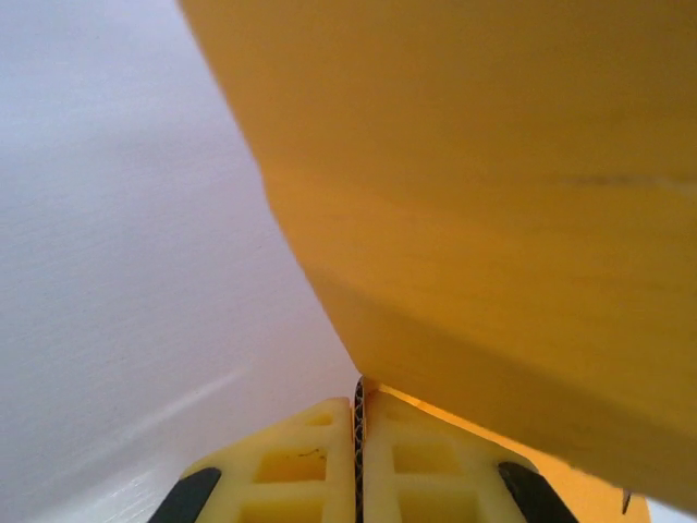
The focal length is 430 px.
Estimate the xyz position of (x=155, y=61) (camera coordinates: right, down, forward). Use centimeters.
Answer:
(-6.1, -6.4, 13.6)

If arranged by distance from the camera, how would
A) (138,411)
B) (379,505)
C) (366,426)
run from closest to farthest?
(379,505) < (366,426) < (138,411)

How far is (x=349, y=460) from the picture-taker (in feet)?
0.215

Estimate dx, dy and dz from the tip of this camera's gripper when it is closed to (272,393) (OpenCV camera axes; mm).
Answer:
(-26, 8, 45)

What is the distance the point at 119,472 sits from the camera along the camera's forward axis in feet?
0.375

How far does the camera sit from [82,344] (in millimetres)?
115

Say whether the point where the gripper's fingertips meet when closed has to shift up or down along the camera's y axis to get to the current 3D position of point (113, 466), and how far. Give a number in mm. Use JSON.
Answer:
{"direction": "down", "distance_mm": 21}

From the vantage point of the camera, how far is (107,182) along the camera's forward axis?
0.406 ft

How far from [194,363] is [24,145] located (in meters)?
0.076

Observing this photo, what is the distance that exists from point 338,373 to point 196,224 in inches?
2.74

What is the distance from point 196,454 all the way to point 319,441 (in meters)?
0.071

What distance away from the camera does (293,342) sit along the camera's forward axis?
144 mm

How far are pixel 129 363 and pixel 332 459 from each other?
80mm

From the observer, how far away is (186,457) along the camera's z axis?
0.123 meters

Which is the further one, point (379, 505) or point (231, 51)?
point (231, 51)

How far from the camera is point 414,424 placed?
7.6 cm

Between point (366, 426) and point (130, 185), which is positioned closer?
point (366, 426)

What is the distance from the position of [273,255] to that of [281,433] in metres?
0.079

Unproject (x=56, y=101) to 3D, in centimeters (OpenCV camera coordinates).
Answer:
(-8.2, -4.5, 12.0)

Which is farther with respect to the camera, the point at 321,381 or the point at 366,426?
the point at 321,381

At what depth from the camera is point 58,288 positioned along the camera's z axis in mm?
114

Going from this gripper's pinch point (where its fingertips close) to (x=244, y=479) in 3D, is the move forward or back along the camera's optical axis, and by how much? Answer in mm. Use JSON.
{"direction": "back", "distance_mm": 32}

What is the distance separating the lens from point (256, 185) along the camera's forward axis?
0.146 m

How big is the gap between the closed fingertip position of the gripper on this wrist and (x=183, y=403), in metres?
0.059

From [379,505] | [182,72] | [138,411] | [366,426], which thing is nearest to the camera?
[379,505]

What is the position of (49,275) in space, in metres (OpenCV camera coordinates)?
(-0.079, 0.004, 0.113)
